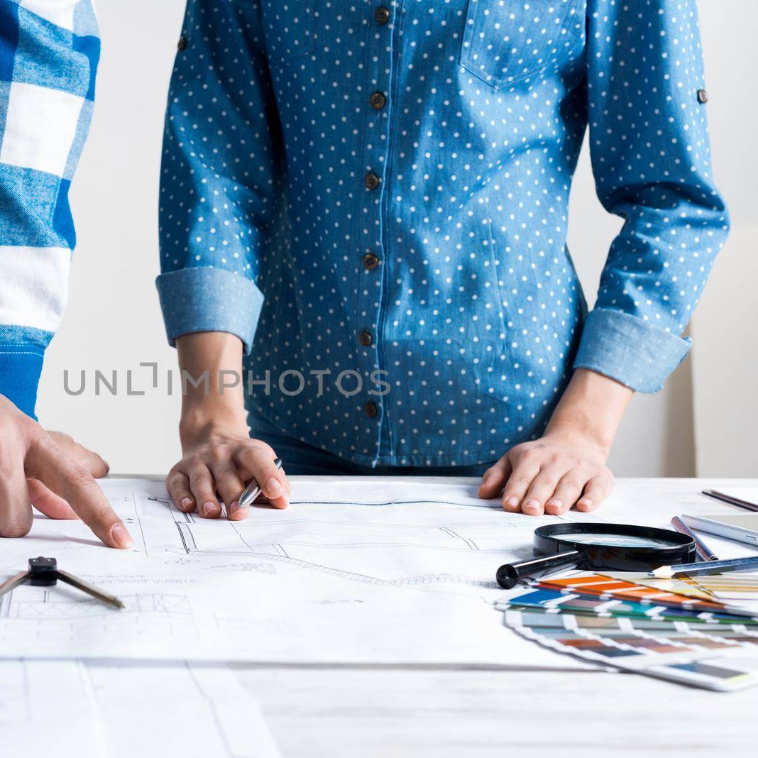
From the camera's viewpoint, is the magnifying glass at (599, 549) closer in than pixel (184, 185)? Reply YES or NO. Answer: YES
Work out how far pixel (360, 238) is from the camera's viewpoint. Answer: Depth: 128 cm.
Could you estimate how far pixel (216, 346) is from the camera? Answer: It's 124 cm away.
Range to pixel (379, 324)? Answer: Its depth is about 128 cm.
